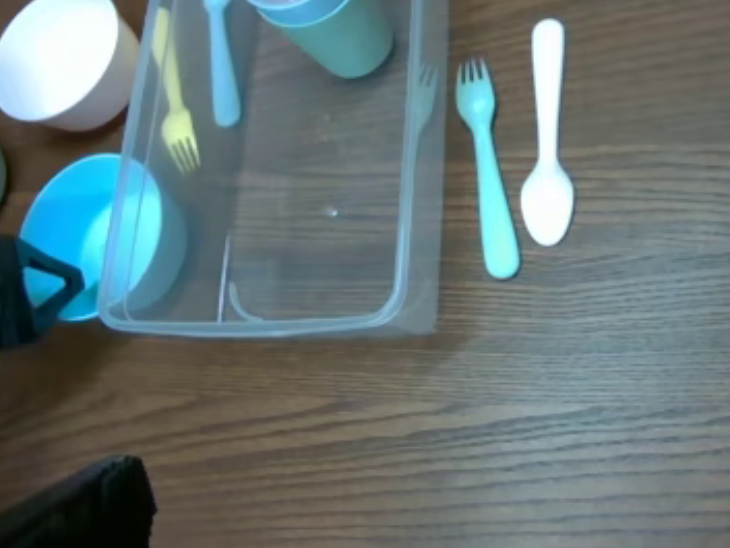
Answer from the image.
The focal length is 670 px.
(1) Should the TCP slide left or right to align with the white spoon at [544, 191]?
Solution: right
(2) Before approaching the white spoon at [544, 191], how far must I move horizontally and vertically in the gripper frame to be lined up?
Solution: right by 5.2cm; down by 7.2cm
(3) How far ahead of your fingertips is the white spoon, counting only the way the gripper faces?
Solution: approximately 33.1cm
